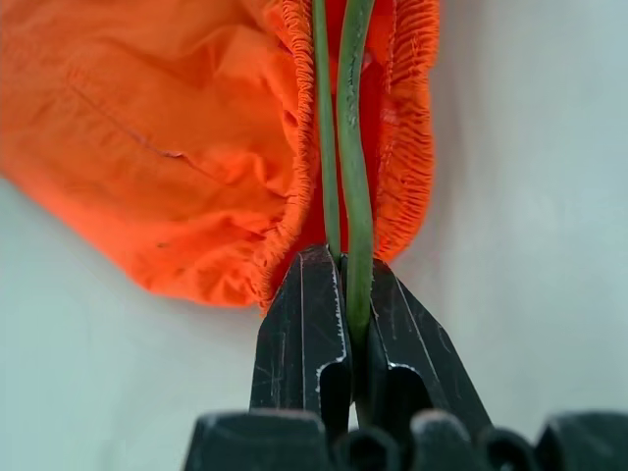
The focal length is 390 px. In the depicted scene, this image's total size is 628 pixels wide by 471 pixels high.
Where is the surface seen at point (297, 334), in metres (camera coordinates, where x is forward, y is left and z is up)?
(0.063, 0.002, -0.016)

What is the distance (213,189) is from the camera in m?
0.152

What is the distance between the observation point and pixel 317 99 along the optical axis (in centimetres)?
9.2

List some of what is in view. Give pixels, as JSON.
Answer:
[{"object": "green wire", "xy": [352, 196]}]

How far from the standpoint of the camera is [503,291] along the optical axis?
0.145 metres

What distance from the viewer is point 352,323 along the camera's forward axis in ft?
0.223

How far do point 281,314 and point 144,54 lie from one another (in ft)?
0.537

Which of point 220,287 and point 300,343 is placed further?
point 220,287

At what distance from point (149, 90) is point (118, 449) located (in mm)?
150

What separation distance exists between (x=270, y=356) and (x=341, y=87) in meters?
0.051

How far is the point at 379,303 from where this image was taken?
68 mm

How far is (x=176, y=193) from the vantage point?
15.5 cm

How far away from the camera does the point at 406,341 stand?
6.2 centimetres

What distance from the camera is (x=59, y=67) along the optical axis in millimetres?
196

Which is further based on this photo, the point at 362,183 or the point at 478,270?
the point at 478,270

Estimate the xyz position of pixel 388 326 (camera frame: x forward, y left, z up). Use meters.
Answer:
(0.064, -0.013, -0.015)

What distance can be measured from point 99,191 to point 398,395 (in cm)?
16.2

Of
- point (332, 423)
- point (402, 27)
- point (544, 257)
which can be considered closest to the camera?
point (332, 423)
